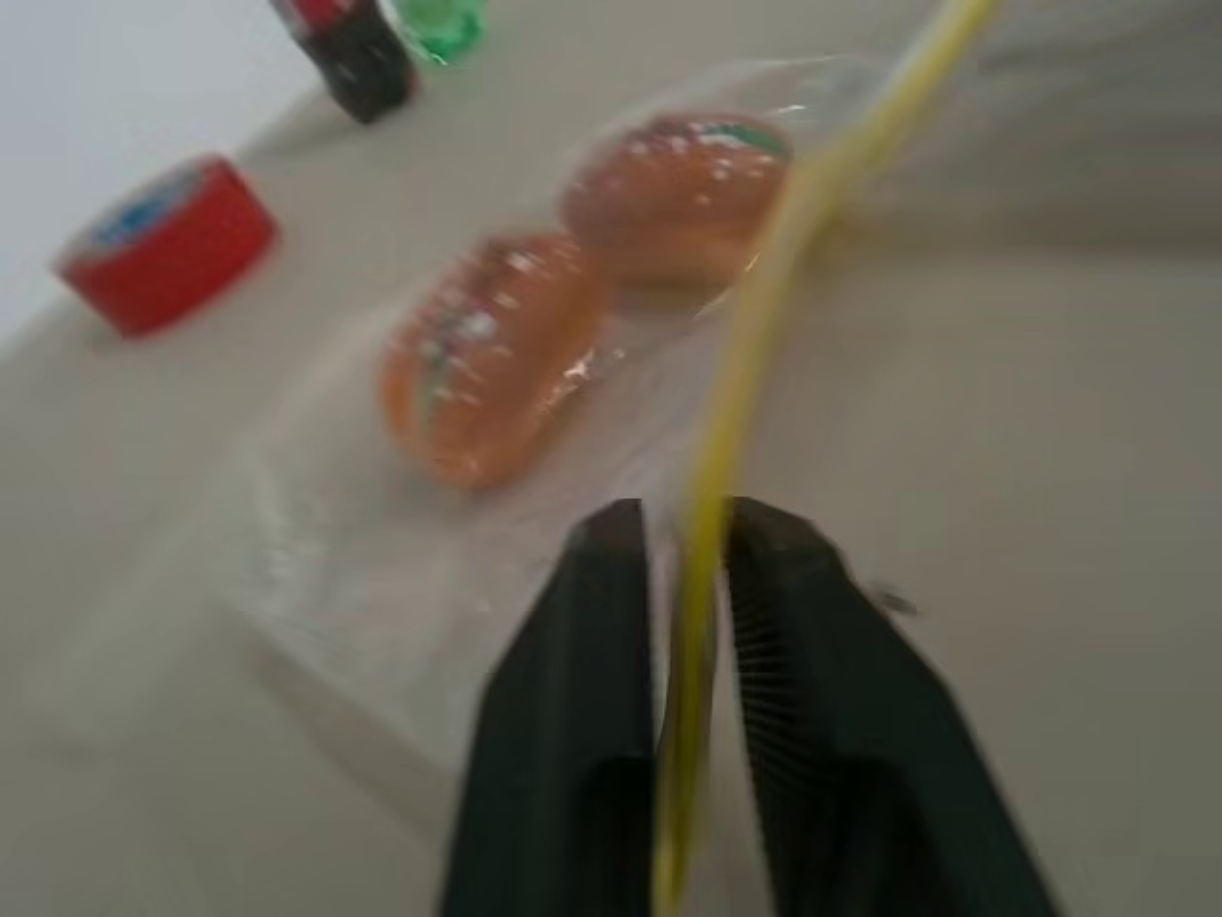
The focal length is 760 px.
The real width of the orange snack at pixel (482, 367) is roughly 1.8 inches.
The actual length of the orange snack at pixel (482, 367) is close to 2.8 inches.
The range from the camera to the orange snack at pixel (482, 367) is 7.4 inches.
